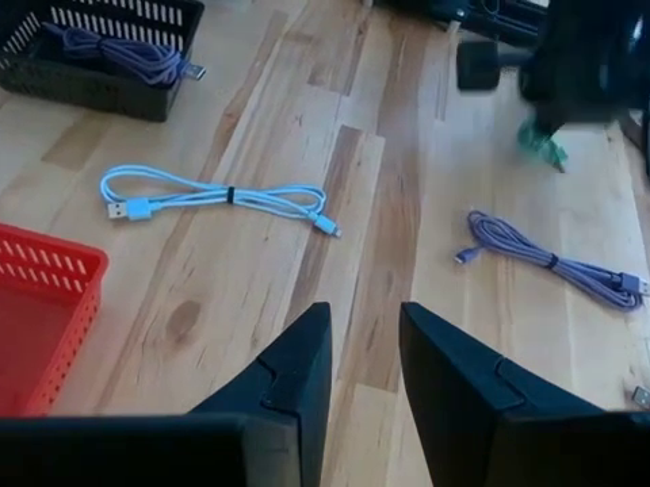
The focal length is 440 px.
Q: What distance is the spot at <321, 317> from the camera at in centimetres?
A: 9.5 cm
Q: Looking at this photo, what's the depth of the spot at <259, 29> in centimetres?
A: 45.9 cm
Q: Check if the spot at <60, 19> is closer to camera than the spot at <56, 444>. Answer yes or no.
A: no
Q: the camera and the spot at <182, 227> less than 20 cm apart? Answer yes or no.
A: no
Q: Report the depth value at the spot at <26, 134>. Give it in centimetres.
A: 34.1 cm
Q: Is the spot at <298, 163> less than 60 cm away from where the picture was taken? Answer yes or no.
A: yes
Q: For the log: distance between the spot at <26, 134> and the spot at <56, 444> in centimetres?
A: 38.4 cm
